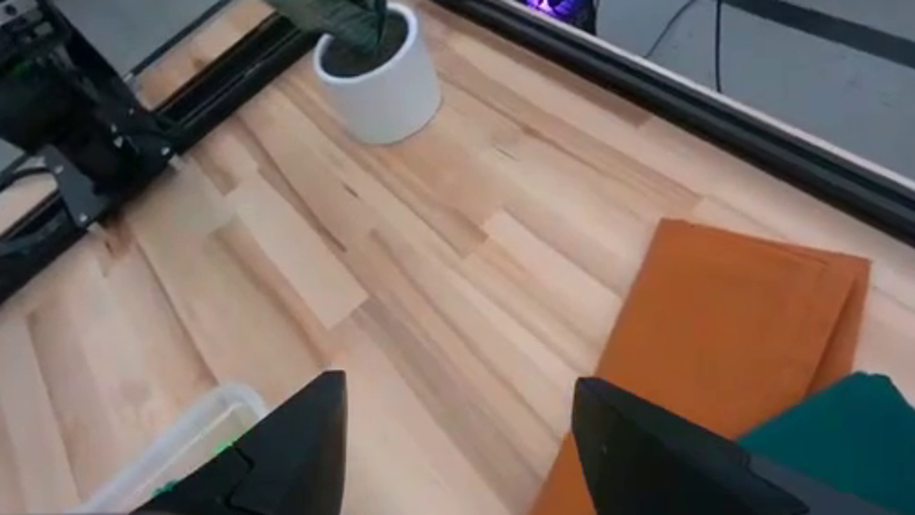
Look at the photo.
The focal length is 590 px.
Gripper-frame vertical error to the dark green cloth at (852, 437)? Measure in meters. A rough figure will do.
down by 0.11

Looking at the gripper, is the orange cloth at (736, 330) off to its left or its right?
right

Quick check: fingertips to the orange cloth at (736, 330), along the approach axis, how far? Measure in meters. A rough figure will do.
0.22

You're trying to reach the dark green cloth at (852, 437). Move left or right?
right

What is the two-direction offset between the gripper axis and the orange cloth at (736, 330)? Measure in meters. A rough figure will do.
right by 0.19 / down by 0.08

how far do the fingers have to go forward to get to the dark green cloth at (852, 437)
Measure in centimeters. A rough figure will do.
15

